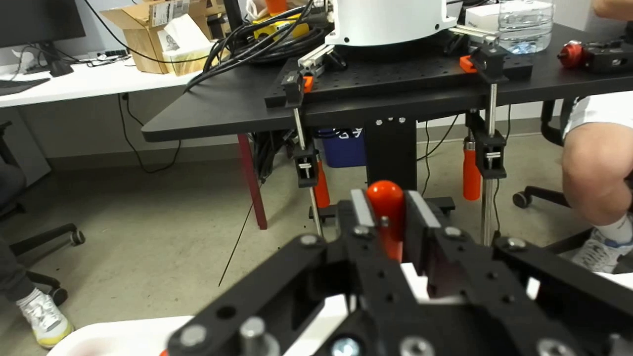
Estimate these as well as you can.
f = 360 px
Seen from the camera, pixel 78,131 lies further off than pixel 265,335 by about 216 cm.
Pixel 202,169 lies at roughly 214 cm from the camera.
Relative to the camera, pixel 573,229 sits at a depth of 133 cm.
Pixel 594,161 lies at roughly 82 cm from the camera.
